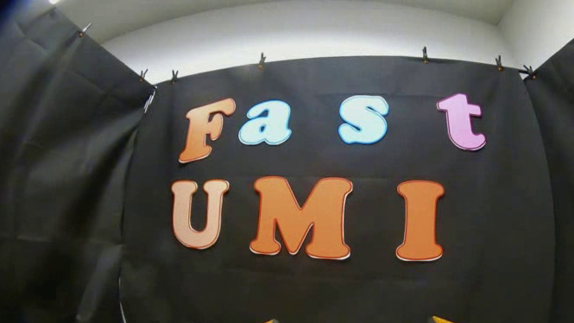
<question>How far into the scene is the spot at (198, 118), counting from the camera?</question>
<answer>approx. 131.8 cm</answer>
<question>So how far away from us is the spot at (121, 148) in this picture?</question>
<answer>approx. 130.8 cm</answer>
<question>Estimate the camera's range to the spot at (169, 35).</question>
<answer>approx. 248.7 cm</answer>
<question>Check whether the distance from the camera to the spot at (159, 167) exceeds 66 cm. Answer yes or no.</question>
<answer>yes</answer>
